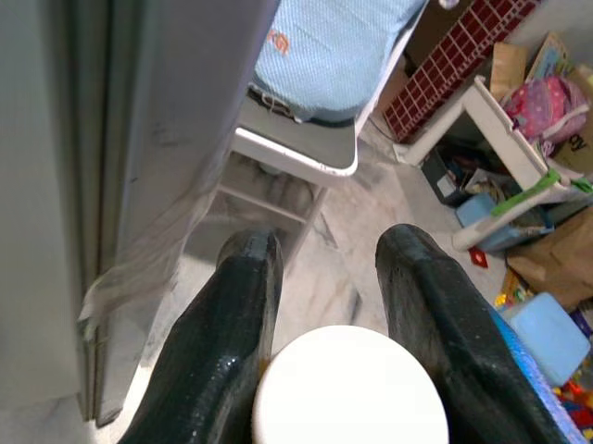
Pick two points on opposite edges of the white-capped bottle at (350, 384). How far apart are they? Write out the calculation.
Actual span ≈ 2.7 cm
Endpoints: (259, 384), (433, 384)
Apparent span = 433 - 259 = 174 px
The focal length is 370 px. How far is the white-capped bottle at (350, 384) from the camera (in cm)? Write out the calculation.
Distance = focal length * actual span / apparent span = 370 * 2.7 / 174 = 5.7 cm
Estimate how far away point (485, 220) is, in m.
1.258
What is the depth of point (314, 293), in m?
0.989
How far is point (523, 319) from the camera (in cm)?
102.6
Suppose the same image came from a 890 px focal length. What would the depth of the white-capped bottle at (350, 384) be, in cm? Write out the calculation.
Distance = focal length * actual span / apparent span = 890 * 2.7 / 174 = 13.8 cm
